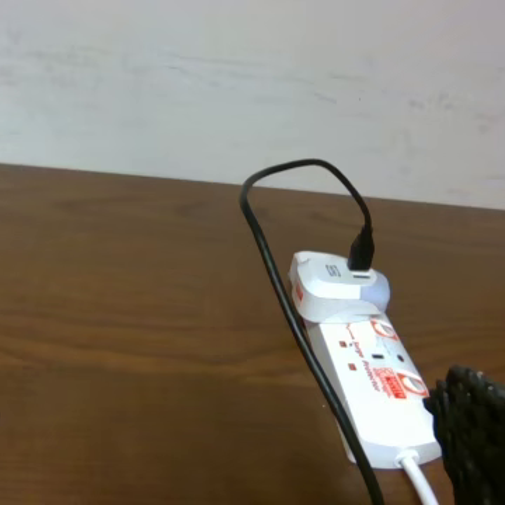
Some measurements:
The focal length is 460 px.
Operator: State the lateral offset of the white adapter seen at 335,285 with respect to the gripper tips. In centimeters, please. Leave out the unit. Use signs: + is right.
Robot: +10
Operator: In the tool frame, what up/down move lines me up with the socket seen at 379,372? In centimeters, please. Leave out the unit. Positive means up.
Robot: -13
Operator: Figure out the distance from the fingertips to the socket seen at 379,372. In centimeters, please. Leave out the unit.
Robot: 25
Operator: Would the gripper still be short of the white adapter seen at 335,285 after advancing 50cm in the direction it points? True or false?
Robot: false
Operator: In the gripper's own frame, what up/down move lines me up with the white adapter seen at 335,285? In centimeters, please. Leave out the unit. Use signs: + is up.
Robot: -10
